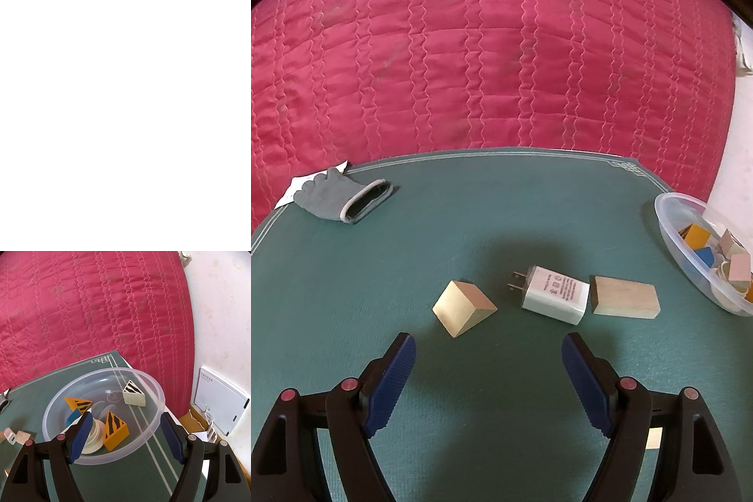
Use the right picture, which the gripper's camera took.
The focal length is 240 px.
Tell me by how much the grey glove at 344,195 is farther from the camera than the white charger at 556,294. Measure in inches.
4.3 in
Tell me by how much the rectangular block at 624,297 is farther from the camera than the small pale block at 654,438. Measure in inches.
2.8 in
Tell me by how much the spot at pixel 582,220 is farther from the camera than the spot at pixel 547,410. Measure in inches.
5.8 in
